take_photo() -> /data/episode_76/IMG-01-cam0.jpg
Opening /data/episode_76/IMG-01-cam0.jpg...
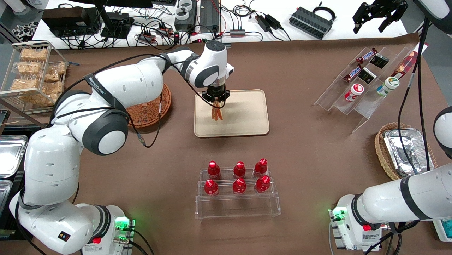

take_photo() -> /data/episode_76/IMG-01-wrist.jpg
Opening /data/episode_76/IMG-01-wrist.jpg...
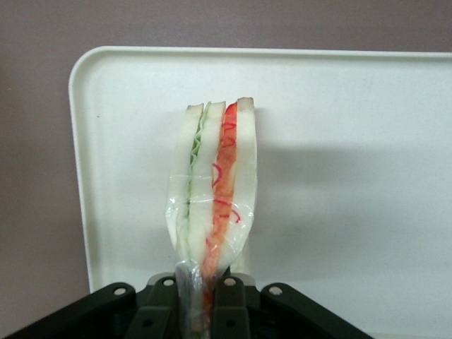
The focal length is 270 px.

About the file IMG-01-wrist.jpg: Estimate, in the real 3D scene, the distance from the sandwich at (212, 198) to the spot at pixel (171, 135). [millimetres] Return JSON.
{"answer_mm": 99}
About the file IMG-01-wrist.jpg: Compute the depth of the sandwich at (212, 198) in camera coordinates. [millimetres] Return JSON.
{"answer_mm": 146}
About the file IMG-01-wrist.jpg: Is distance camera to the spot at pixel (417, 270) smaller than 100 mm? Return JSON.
{"answer": false}
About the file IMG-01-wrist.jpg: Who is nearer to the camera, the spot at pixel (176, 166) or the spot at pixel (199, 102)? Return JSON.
{"answer": "spot at pixel (176, 166)"}
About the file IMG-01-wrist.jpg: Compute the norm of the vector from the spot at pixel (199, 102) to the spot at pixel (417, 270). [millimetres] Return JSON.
{"answer_mm": 239}
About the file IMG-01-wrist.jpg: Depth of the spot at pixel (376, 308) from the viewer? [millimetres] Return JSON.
{"answer_mm": 253}
